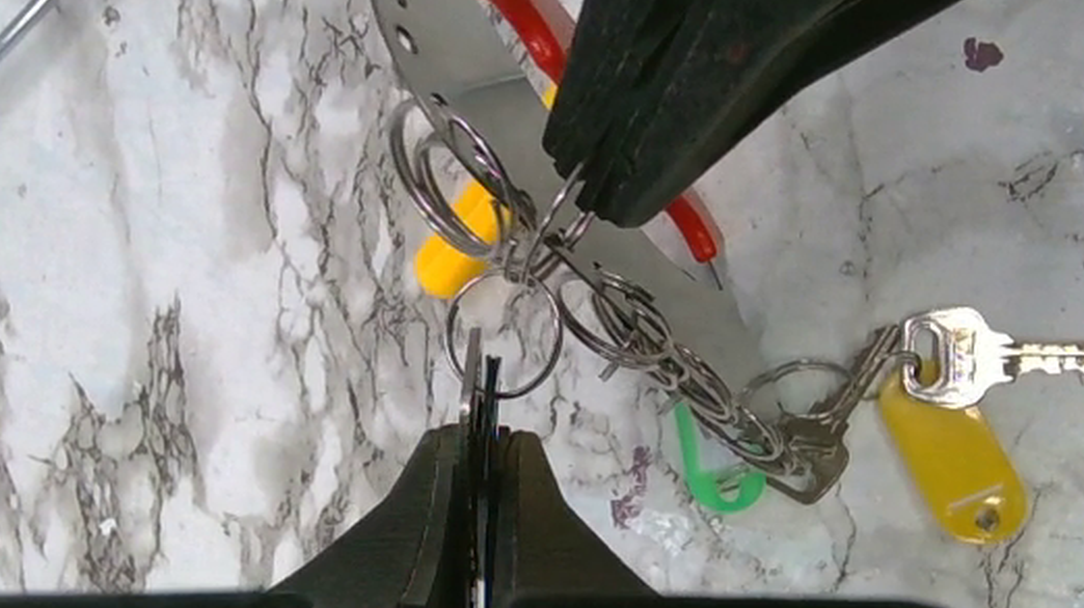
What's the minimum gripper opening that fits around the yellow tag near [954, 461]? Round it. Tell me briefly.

It measures about 0.02 m.

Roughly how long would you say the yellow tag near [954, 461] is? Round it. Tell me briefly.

I'd guess 0.04 m.

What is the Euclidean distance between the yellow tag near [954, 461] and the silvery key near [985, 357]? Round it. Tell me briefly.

Somewhere around 0.03 m.

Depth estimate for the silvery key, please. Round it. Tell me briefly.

Somewhere near 0.21 m.

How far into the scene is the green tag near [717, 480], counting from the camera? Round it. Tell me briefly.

The green tag near [717, 480] sits about 0.23 m away.

